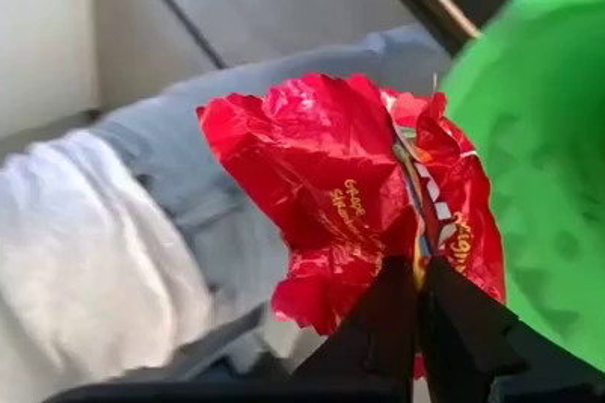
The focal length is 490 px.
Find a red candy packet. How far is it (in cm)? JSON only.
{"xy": [368, 187], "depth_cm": 10.8}
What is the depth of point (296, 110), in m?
0.114
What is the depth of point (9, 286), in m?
0.457
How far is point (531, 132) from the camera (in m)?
0.212
